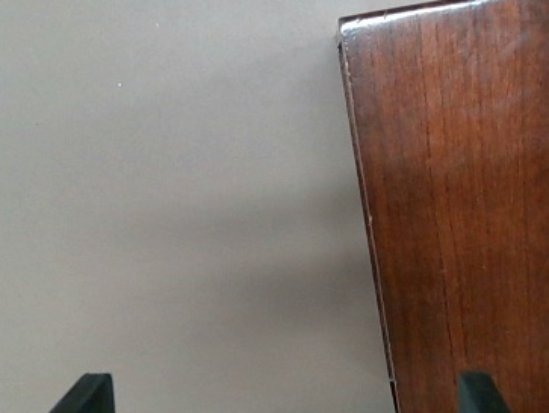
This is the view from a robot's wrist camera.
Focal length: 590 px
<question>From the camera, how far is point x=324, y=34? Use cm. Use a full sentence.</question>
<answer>The distance from the camera to point x=324, y=34 is 50.5 centimeters.</answer>
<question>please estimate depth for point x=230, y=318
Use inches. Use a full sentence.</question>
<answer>The distance from the camera to point x=230, y=318 is 22.5 inches.</answer>
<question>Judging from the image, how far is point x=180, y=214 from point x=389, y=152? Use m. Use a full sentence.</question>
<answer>The 3D distance between point x=180, y=214 and point x=389, y=152 comes to 0.279 meters.</answer>
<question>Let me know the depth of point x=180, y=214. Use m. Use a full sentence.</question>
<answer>Point x=180, y=214 lies at roughly 0.552 meters from the camera.</answer>
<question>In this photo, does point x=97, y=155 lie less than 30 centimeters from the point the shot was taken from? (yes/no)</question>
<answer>No.</answer>
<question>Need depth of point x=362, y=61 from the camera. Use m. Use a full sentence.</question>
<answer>The estimated depth of point x=362, y=61 from the camera is 0.310 meters.</answer>
